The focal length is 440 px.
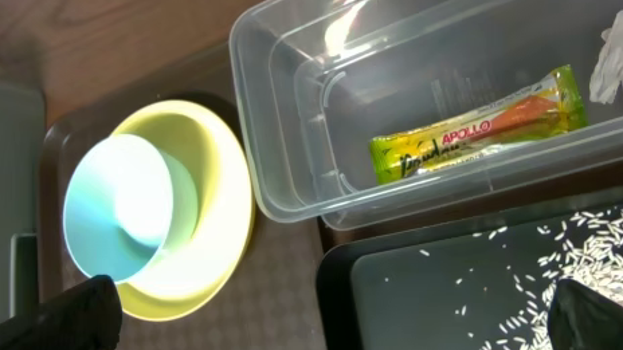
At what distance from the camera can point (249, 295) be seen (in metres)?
0.352

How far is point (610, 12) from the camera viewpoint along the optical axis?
26.5cm

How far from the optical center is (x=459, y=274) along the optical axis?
0.939 feet

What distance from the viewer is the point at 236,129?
0.376 metres

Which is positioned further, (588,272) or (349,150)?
(349,150)

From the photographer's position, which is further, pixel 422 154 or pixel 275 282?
pixel 275 282

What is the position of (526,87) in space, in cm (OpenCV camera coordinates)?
(13.6, -5.5, 26.6)

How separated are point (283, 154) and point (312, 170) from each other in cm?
5.3

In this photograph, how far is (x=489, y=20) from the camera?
0.974 ft

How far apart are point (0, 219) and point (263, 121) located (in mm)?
327

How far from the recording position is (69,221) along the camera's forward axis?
373 mm

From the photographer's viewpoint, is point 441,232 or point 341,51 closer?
point 441,232

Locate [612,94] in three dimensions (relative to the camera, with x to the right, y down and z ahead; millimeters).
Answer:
(180, -48, 248)

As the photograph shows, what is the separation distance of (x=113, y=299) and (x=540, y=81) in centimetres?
26.4

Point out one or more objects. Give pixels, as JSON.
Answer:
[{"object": "clear tub", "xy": [293, 118]}]

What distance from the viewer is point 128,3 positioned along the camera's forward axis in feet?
1.512

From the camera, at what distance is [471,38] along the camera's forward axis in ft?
0.987

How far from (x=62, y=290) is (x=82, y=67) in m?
0.234
